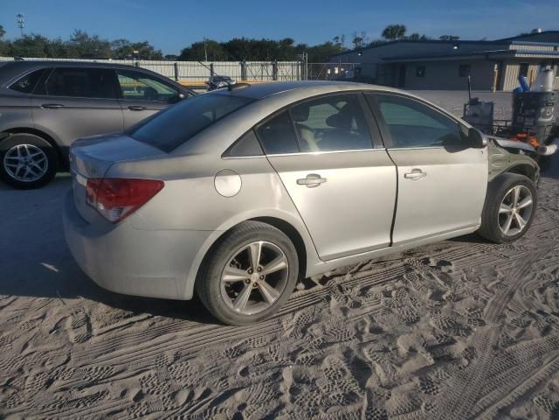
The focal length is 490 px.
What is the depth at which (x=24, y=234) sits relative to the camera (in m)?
5.04

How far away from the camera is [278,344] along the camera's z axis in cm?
322

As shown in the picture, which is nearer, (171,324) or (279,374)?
(279,374)

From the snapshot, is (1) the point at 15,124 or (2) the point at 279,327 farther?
(1) the point at 15,124

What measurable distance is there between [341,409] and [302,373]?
1.23 ft

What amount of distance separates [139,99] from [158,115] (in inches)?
147

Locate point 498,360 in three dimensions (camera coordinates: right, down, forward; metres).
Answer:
(1.35, 0.93, 3.06)

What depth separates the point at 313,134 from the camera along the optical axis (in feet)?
12.1

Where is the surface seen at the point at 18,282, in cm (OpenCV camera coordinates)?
(-212, 59, 402)

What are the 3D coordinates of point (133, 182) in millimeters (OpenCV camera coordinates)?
(-873, -164, 2947)

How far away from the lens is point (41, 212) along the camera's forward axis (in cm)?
582

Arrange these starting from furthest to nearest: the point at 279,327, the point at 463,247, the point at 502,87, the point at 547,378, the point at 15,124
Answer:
the point at 502,87 > the point at 15,124 > the point at 463,247 > the point at 279,327 > the point at 547,378

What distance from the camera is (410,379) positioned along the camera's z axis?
2.87 m

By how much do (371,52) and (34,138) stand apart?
177 ft

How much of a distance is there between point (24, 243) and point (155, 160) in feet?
8.28

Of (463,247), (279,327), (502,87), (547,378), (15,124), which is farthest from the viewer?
(502,87)

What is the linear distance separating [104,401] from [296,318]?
55.3 inches

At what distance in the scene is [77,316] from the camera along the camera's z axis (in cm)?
352

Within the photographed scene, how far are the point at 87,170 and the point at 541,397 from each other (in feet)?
9.98

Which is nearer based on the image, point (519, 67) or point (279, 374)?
point (279, 374)

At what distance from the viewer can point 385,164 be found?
382cm

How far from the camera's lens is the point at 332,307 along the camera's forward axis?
12.1 ft

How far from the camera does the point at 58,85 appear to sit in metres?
7.05
